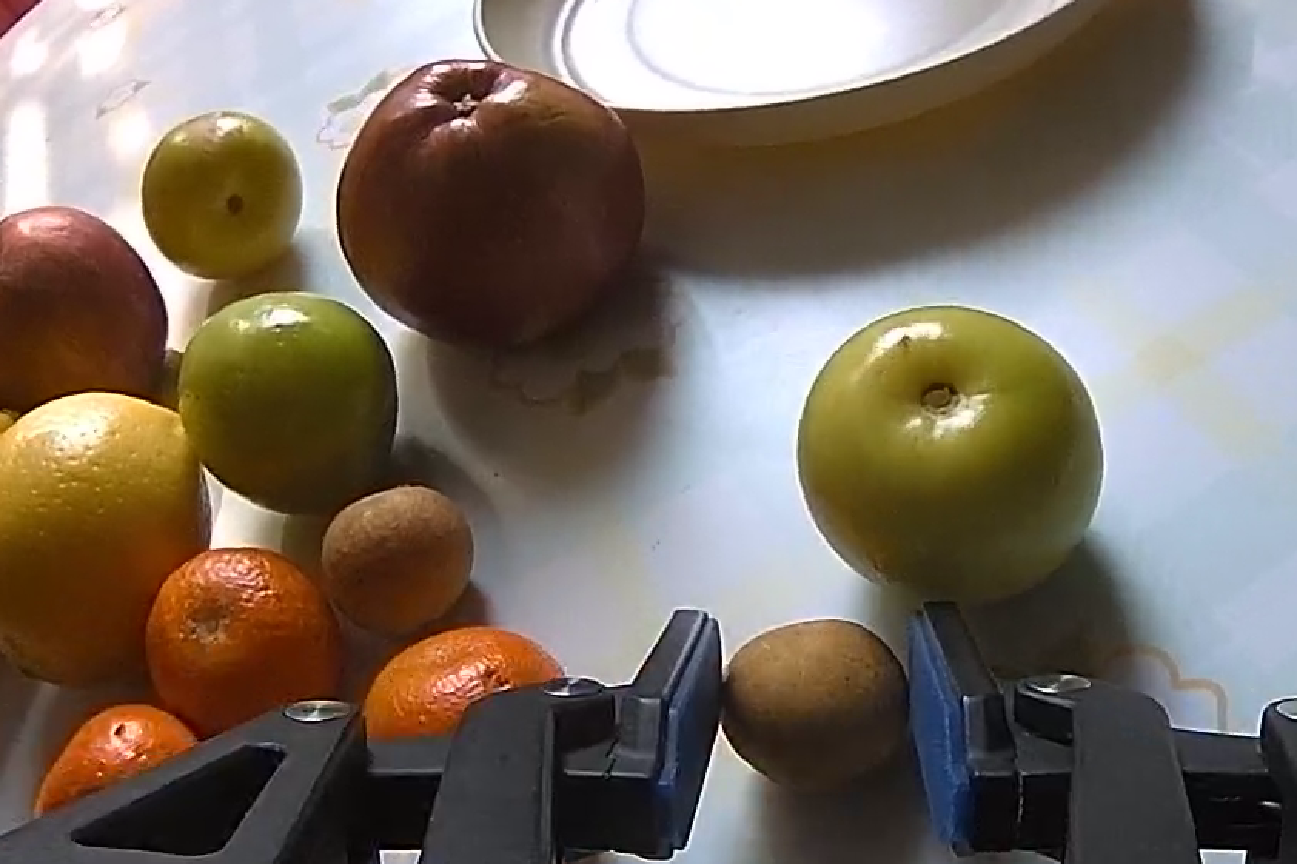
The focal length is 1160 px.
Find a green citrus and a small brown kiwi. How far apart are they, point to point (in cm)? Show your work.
Green citrus: at (290, 402), depth ≈ 20.5 cm
Small brown kiwi: at (814, 703), depth ≈ 13.2 cm
Offset across the image ≈ 10.5 cm
Depth offset = 20.5 - 13.2 = 7.3 cm
Straight-line distance = √(offset across the image² + depth offset²) = √(10.5² + 7.3²) = 12.8 cm
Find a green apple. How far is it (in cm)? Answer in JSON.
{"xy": [949, 453], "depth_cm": 16.2}
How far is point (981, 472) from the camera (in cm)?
16.1
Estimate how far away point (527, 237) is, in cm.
22.6
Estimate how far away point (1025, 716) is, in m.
0.10
